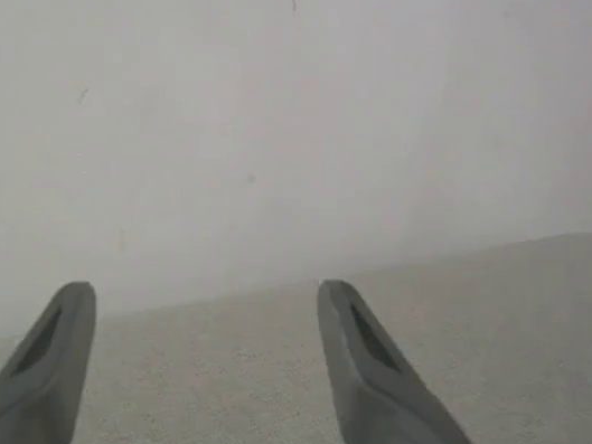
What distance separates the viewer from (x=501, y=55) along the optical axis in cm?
63.5

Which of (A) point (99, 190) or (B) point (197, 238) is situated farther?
(B) point (197, 238)

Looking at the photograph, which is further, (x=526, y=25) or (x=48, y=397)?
(x=526, y=25)

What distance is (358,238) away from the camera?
64.1cm

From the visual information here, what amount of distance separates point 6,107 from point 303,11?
0.849 ft

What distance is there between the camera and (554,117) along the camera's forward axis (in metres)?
0.735

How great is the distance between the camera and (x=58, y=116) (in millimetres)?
405

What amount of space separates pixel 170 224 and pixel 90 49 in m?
0.171

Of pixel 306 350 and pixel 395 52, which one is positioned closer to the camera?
pixel 306 350

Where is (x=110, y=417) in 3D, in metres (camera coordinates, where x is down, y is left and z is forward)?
(0.095, 0.090, 0.257)

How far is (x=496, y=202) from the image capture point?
29.39 inches

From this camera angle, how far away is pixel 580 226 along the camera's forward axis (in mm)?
872

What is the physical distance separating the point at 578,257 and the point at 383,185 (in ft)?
0.654

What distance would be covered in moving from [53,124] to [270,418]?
280mm

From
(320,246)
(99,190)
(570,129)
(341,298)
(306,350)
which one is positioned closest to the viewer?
(341,298)

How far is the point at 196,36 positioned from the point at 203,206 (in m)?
0.154

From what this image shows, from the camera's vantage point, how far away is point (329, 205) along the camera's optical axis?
23.41 inches

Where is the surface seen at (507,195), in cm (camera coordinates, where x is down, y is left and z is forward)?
(-3.4, -27.0, 75.3)

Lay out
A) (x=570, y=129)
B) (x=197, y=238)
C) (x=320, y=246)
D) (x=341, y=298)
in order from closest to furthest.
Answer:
(x=341, y=298) → (x=197, y=238) → (x=320, y=246) → (x=570, y=129)

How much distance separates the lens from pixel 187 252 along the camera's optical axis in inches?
20.60

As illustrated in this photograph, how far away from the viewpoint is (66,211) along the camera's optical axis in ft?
1.441

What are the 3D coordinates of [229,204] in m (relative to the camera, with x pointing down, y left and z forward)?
(-0.017, 0.065, 0.526)

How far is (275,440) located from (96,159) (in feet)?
0.923
